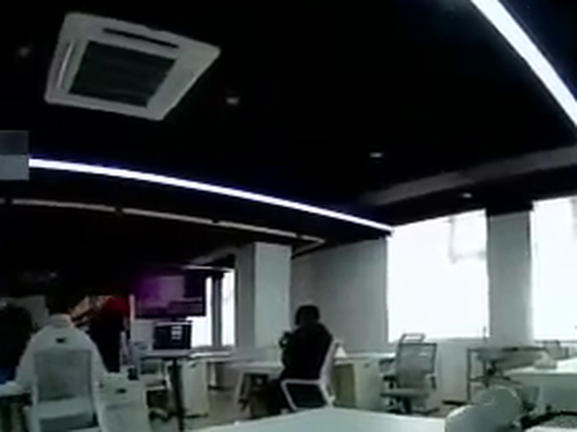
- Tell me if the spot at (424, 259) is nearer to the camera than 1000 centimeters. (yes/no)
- Yes.
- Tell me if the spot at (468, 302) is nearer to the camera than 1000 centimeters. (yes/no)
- Yes.
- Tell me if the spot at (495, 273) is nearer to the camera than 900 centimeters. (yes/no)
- Yes.
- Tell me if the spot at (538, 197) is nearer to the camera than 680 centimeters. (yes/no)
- Yes.
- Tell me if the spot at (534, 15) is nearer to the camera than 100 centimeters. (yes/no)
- No.
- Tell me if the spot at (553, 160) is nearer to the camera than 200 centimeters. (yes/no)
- No.
